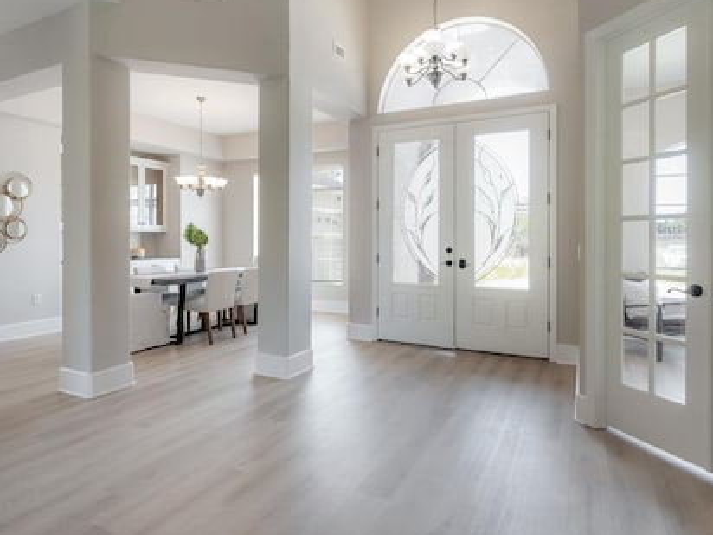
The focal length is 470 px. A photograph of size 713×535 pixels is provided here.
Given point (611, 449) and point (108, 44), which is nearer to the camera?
point (611, 449)

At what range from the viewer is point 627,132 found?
8.84 feet

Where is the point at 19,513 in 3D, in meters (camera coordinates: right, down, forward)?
(-1.42, 1.03, 2.05)

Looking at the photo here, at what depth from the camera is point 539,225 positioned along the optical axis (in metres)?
4.59

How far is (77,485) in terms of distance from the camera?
7.50ft

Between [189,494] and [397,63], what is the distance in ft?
15.1

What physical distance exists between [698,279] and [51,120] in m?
6.79

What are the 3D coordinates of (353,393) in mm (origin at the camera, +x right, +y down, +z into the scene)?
(-16, 949, 3633)

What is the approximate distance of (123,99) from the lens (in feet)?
12.0

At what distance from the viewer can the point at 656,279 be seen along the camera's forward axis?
8.39 feet

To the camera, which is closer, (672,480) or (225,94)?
(672,480)

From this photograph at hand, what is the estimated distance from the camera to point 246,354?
4845 mm

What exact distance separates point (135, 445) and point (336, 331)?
11.5 ft

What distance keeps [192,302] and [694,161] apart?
487 cm

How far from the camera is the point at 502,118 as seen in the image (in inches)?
184

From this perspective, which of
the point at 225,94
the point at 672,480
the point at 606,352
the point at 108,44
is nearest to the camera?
the point at 672,480

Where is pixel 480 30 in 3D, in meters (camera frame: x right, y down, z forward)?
(1.31, -2.51, 4.89)

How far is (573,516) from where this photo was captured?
2.00 m

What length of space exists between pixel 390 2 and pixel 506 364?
409cm

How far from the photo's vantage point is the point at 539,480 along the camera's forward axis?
2.31 m

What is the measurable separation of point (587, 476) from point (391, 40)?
4.66 meters

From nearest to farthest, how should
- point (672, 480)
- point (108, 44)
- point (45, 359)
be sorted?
1. point (672, 480)
2. point (108, 44)
3. point (45, 359)

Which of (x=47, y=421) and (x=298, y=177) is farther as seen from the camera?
(x=298, y=177)
